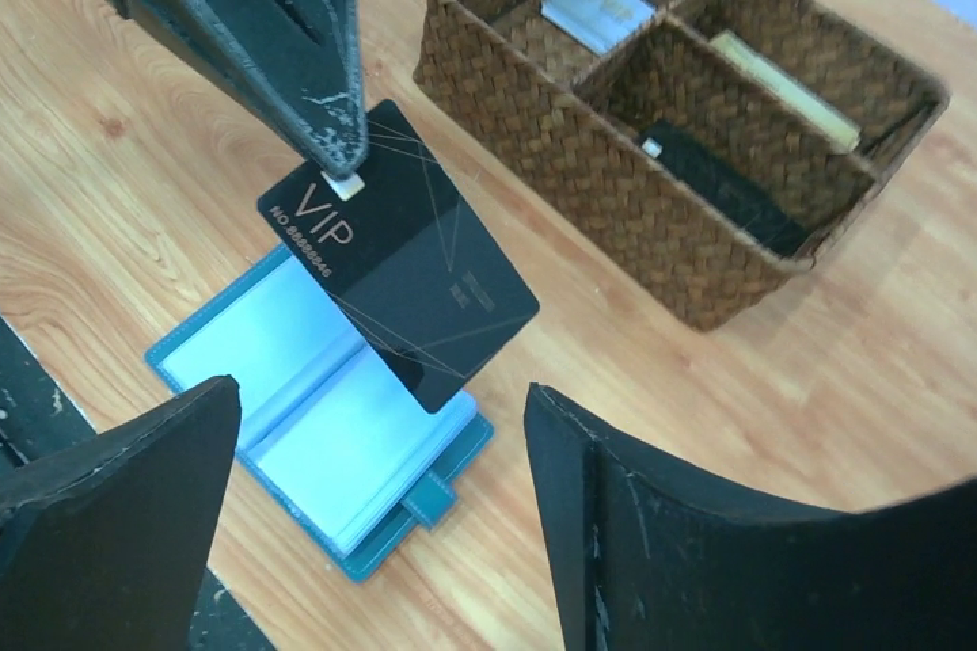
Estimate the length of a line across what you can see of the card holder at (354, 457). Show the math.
Real size ≈ 16.4 cm
Edges: (225, 290), (440, 520)
Size in the image = √((440 − 225)² + (520 − 290)²) = 315 px
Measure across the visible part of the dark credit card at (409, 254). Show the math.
Real size ≈ 5.1 cm
Edges: (342, 309), (468, 208)
Size in the image = √((468 − 342)² + (309 − 208)²) = 161 px
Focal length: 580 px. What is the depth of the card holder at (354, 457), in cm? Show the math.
Distance from the camera = focal length × real size ÷ size in the image = 580 × 16.4 ÷ 315 = 30.2 cm
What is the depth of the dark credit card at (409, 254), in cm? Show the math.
Distance from the camera = focal length × real size ÷ size in the image = 580 × 5.1 ÷ 161 = 18.4 cm
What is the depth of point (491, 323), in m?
0.190
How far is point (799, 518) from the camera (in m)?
0.061
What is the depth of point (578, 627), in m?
0.104
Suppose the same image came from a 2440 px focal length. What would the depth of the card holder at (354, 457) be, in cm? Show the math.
Distance from the camera = focal length × real size ÷ size in the image = 2440 × 16.4 ÷ 315 = 127.0 cm
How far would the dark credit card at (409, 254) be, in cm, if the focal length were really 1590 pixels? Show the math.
Distance from the camera = focal length × real size ÷ size in the image = 1590 × 5.1 ÷ 161 = 50.4 cm
